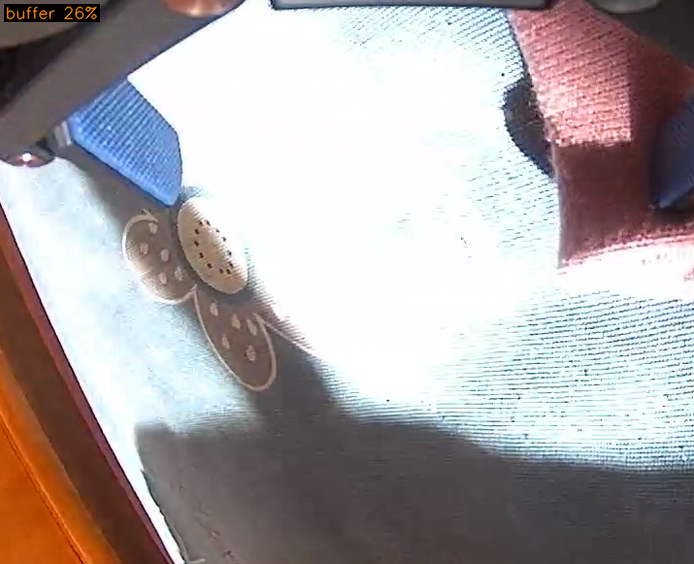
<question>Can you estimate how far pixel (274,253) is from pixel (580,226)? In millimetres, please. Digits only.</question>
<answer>149</answer>
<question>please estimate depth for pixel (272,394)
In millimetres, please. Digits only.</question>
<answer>325</answer>
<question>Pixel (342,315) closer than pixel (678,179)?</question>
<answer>no</answer>
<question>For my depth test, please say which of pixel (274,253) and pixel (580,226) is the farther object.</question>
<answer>pixel (274,253)</answer>
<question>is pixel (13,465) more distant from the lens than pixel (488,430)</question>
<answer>yes</answer>
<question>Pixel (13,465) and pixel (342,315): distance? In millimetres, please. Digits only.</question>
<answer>417</answer>
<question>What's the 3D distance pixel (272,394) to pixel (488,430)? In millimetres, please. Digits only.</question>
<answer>128</answer>
